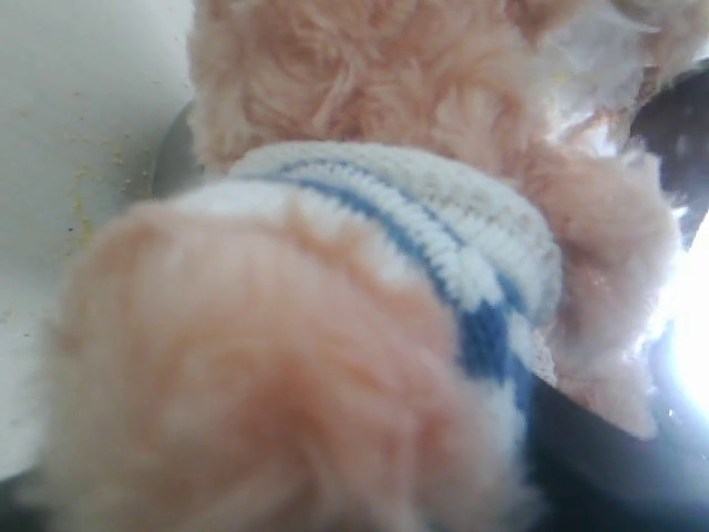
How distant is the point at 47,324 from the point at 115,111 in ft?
0.290

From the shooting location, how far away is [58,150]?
0.198 metres

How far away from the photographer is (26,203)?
18.5cm

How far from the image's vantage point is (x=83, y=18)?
0.689 feet

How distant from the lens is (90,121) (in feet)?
0.694

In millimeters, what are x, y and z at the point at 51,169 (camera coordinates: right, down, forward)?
(-106, -26, 195)

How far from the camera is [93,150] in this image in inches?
8.38

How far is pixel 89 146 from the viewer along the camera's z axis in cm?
21.1

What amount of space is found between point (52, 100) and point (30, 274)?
0.062 metres

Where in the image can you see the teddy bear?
(331, 365)

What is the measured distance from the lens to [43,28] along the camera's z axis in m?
0.193

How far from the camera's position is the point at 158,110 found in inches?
9.80

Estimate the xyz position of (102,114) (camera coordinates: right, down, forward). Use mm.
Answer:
(-99, -50, 218)
